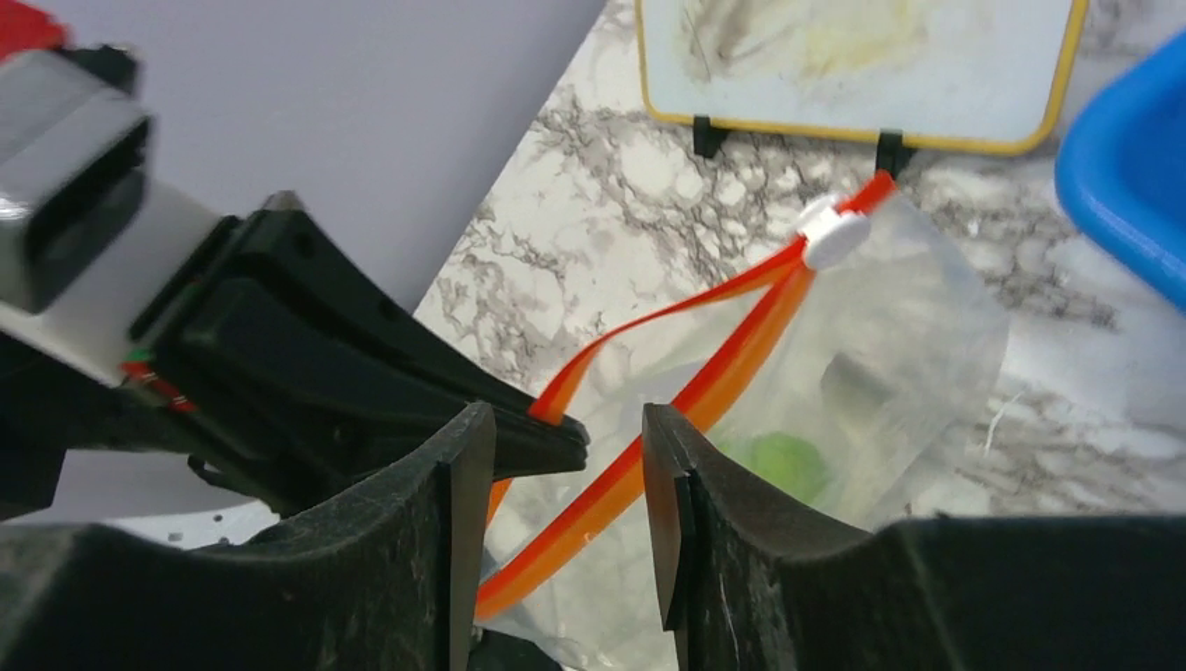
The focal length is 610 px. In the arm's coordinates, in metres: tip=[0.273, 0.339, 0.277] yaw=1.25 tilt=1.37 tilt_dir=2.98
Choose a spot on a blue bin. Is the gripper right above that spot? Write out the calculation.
Blue bin: pixel (1122, 157)
Where the gripper would land: (872, 528)
Offset right in the image ≈ 0.141 m
Offset up in the image ≈ 0.105 m
Image right, in the arm's axes = (cos(yaw), sin(yaw)) = (cos(1.25), sin(1.25)) = (0.315, 0.949)
Image up, in the arm's axes = (-sin(yaw), cos(yaw)) = (-0.949, 0.315)
Move = offset right × image right + offset up × image up = 0.141 × (0.315, 0.949) + 0.105 × (-0.949, 0.315) = (-0.055, 0.167) m
New position = tip + move = (0.273, 0.339) + (-0.055, 0.167) = (0.218, 0.506) m
Distance to move = √((-0.055)² + 0.167²) = 0.176 m
Lined up (within 0.02 m)? 0.176 ≥ 0.02, so no
